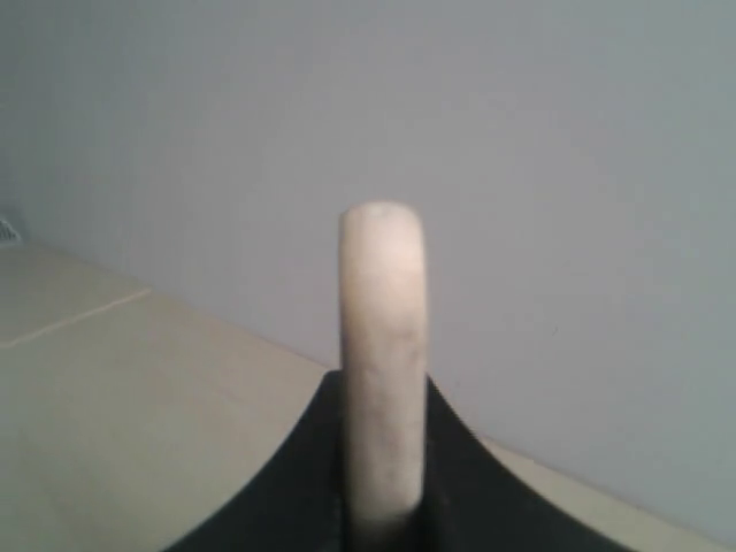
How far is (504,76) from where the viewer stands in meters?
0.399

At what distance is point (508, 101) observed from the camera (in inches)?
15.90

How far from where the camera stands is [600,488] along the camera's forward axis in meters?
0.453

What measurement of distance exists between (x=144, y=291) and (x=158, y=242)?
4.77 inches

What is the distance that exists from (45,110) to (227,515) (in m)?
1.128

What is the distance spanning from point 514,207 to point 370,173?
148 mm

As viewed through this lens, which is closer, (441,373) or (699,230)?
(699,230)

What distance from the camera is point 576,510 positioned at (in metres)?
0.438

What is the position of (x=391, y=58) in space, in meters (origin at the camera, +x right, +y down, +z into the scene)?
(0.020, -0.160, 0.463)

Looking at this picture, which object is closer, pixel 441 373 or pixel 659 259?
pixel 659 259

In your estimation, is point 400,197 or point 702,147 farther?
point 400,197

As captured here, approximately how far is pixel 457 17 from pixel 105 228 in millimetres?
803

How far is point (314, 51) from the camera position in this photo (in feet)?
1.703

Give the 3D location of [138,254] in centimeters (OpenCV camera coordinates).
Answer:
(-37.8, 0.1, 94.6)

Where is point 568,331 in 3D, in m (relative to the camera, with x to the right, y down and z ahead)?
(0.153, 0.059, 0.431)

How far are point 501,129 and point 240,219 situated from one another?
384 millimetres

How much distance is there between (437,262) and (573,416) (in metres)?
0.165

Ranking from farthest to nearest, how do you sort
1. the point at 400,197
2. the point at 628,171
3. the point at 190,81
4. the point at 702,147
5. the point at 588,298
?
the point at 190,81 > the point at 400,197 > the point at 588,298 > the point at 628,171 > the point at 702,147

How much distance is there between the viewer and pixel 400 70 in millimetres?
460

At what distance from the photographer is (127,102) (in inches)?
31.57

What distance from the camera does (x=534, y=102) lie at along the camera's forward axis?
39.1 cm

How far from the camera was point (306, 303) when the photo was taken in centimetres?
65.9

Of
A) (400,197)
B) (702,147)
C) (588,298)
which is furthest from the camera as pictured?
(400,197)
